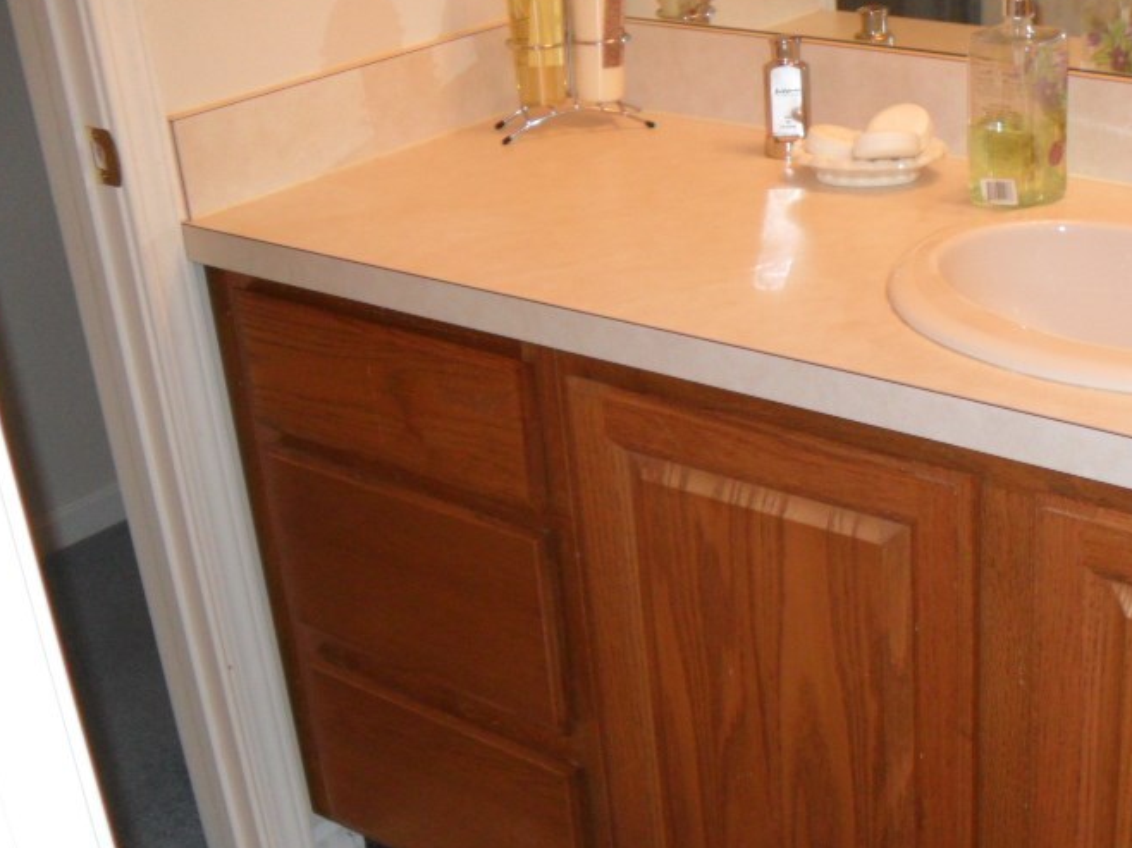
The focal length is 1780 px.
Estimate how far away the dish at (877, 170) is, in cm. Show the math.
Edge pixels: (791, 164), (938, 160)
Real size: about 15.0 cm
Apparent size = sqrt((938 - 791)^2 + (164 - 160)^2) = 147 px
Depth = focal length * real size / apparent size = 1780 * 15.0 / 147 = 181.6 cm
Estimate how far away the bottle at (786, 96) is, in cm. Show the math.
Edge pixels: (787, 35), (786, 159)
Real size: about 12.9 cm
Apparent size = sqrt((787 - 786)^2 + (159 - 35)^2) = 124 px
Depth = focal length * real size / apparent size = 1780 * 12.9 / 124 = 185.2 cm
